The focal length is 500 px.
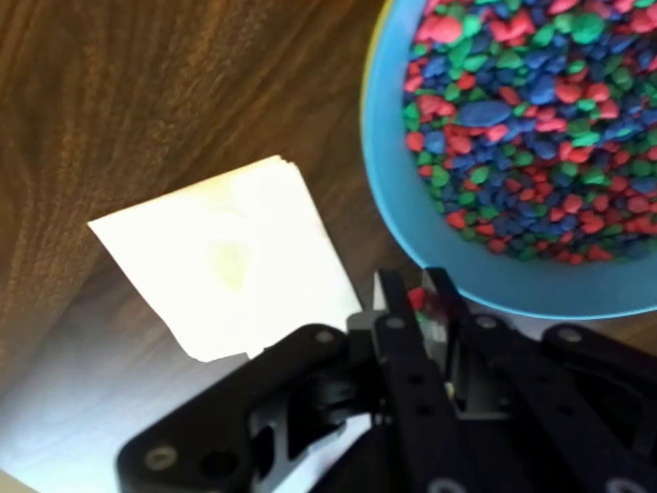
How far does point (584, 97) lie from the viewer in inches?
7.19

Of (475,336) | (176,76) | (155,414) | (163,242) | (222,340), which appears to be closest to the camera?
(475,336)

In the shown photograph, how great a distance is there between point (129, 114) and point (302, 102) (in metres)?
0.085

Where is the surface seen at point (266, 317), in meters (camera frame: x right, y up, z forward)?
(-0.040, -0.046, 0.322)

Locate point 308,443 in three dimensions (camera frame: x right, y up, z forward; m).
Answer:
(-0.005, -0.046, 0.117)

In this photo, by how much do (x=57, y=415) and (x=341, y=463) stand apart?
0.397 metres

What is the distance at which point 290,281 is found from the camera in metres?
0.303

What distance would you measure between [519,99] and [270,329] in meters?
0.210

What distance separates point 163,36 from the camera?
22.0cm

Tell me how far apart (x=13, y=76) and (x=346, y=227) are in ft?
0.587

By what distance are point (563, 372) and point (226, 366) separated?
0.289 metres

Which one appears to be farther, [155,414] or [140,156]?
[155,414]

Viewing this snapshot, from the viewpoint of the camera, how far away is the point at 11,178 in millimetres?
266

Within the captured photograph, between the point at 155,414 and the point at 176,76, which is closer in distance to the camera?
the point at 176,76

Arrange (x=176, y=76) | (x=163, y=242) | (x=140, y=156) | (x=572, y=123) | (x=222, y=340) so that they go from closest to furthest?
(x=572, y=123), (x=176, y=76), (x=140, y=156), (x=163, y=242), (x=222, y=340)

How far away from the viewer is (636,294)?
0.212 m

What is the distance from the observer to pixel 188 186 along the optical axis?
266mm

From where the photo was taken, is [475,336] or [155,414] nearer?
[475,336]

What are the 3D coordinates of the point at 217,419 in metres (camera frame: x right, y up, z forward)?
(-0.020, -0.032, 0.092)

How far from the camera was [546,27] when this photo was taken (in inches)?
6.68

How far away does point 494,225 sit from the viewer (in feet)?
0.708

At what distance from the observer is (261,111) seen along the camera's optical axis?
240mm

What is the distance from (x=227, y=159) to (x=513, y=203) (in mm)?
139
